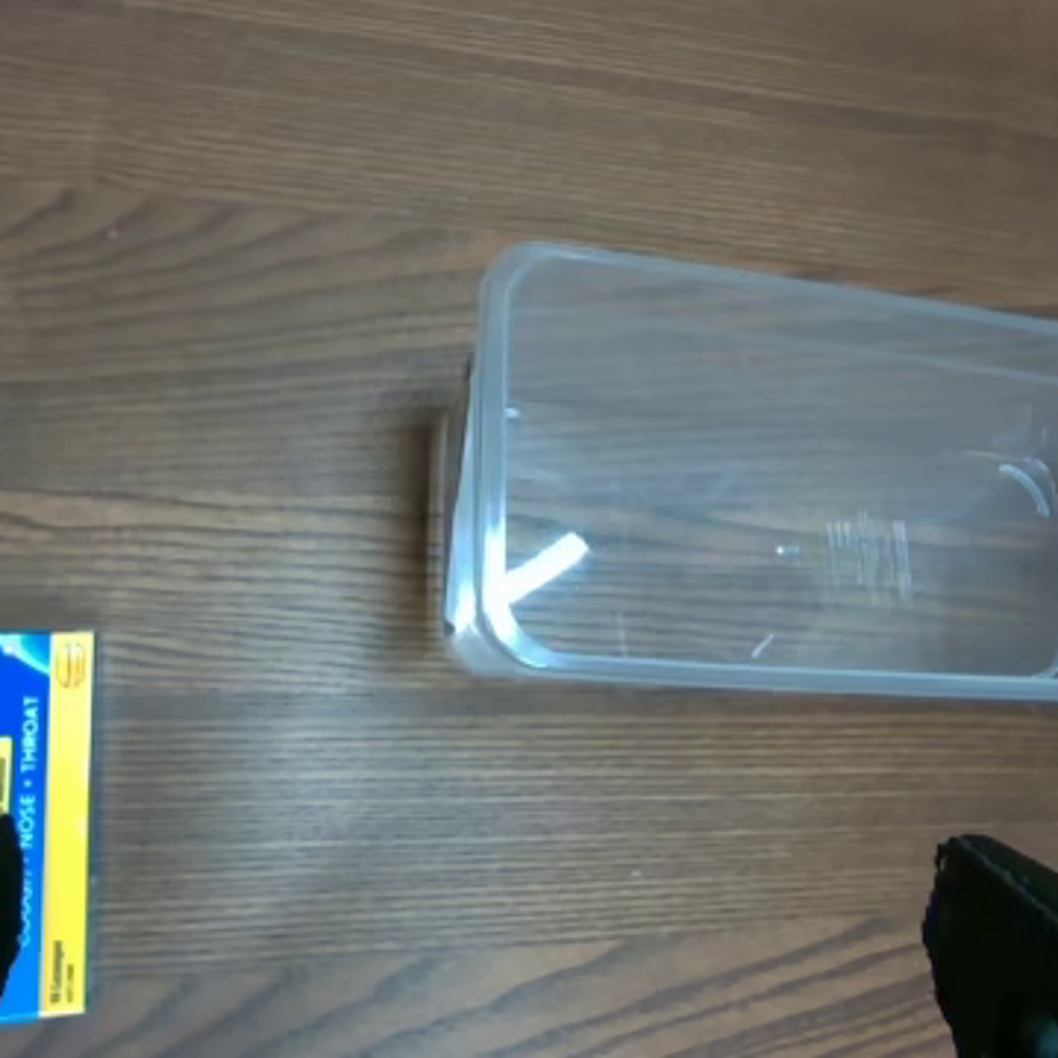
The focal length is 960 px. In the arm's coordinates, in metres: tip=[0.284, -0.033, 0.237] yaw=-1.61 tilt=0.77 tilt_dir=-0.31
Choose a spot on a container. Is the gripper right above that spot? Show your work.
Container: pixel (809, 486)
Spot straight below the gripper: (279, 820)
Gap right in the picture ~ 0.217 m
Gap up in the picture ~ 0.141 m
Picture right, in the arm's axes = (cos(yaw), sin(yaw)) = (cos(-1.61), sin(-1.61)) = (-0.039, -0.999)
Picture up, in the arm's axes = (-sin(yaw), cos(yaw)) = (0.999, -0.039)
Move = gap right * picture right + gap up * picture up = 0.217 * (-0.039, -0.999) + 0.141 * (0.999, -0.039) = (0.132, -0.222) m
New position = tip + move = (0.284, -0.033) + (0.132, -0.222) = (0.416, -0.255) m
Distance to move = sqrt(0.132**2 + (-0.222)**2) = 0.258 m
Lined up (within 0.02 m)? 0.258 >= 0.02, so no
